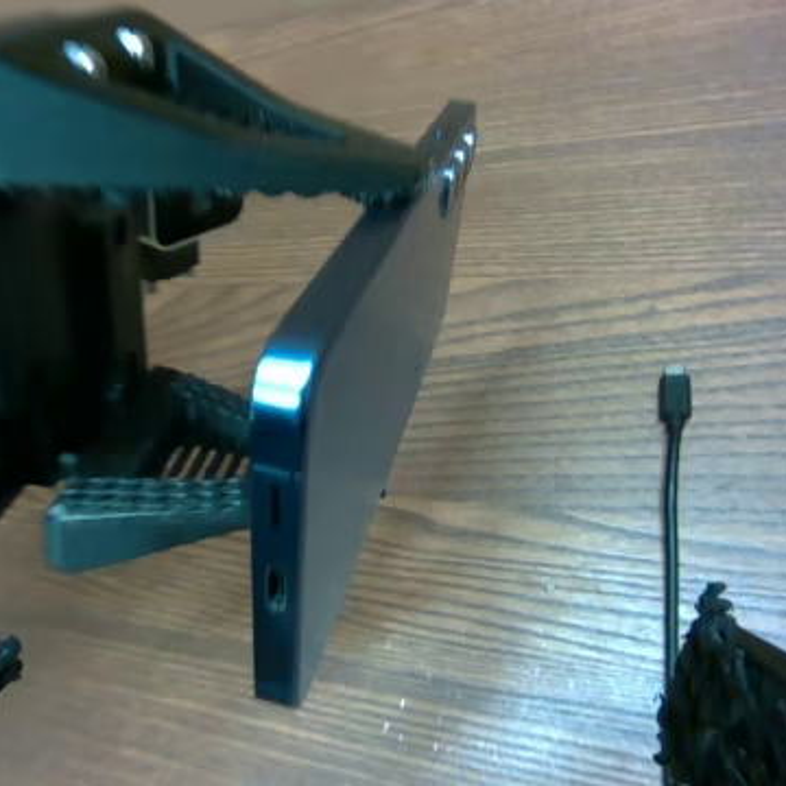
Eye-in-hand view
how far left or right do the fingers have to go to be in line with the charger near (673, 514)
131 millimeters to the right
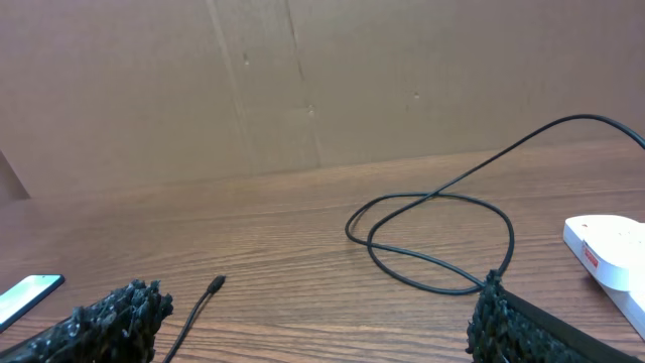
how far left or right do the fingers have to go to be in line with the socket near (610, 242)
240 millimeters to the right
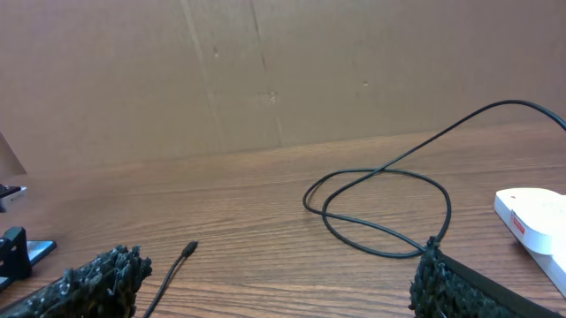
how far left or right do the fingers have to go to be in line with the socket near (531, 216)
233 millimeters to the right
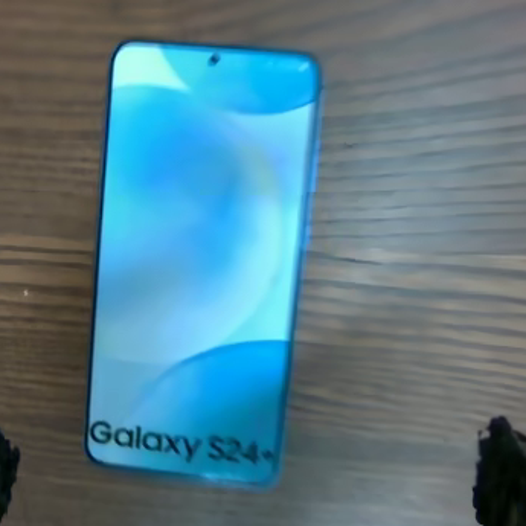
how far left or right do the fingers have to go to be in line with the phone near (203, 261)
16 millimeters to the left
